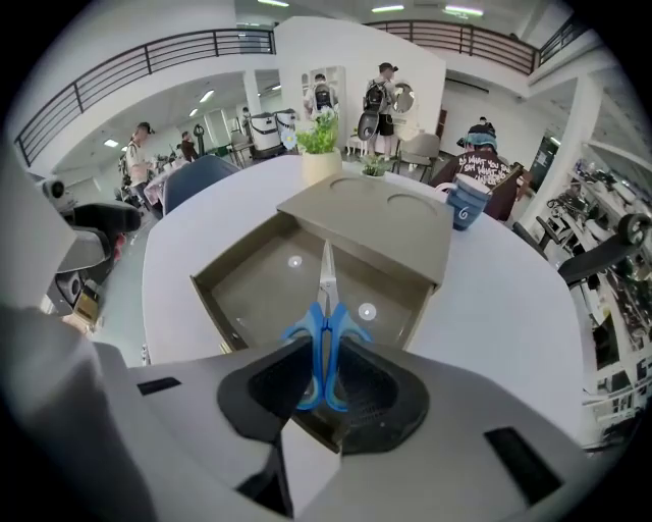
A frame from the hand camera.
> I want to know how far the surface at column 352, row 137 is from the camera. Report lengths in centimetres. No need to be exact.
259 cm
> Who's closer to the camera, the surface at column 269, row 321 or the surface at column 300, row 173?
the surface at column 269, row 321
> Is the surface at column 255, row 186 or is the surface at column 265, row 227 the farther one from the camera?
the surface at column 255, row 186
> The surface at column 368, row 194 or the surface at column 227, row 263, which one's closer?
the surface at column 227, row 263
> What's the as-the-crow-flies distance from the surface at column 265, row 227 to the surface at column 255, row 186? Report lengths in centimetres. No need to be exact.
29 cm
